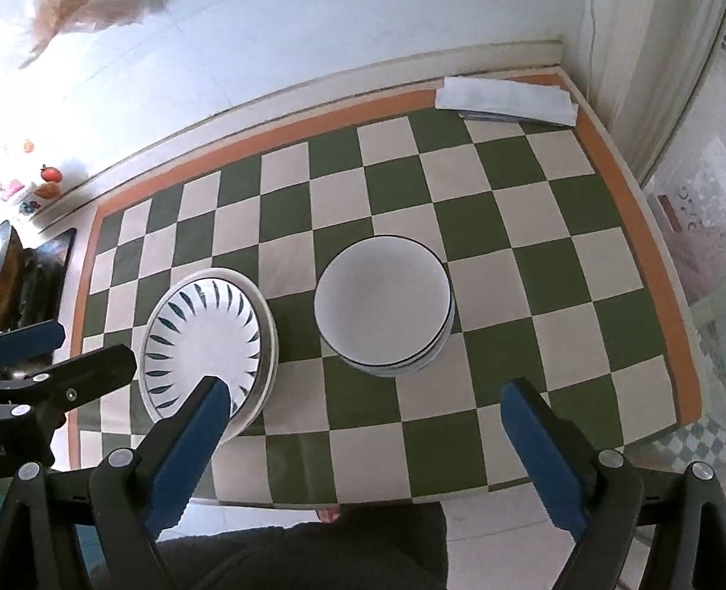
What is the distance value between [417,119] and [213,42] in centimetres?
30.8

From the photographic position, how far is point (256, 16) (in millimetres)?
367

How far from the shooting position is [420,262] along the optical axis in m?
0.293

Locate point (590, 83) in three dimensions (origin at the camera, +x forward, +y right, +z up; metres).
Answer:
(0.420, 0.347, 0.322)

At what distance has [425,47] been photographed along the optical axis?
444 mm

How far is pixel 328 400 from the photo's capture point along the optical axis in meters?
0.365

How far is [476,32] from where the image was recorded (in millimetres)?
417

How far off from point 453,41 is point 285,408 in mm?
532

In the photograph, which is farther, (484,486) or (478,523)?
(478,523)

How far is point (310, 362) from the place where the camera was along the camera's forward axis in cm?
38.4

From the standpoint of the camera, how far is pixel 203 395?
0.336ft

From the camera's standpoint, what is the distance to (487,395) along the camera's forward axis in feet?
1.084

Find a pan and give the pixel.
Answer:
[3, 281]

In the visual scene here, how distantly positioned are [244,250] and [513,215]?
32.8 centimetres

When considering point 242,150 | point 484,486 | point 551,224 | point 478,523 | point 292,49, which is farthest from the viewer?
point 478,523

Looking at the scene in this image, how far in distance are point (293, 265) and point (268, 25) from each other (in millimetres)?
325

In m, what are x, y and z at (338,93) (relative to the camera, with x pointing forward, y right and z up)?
(0.502, -0.039, 0.305)
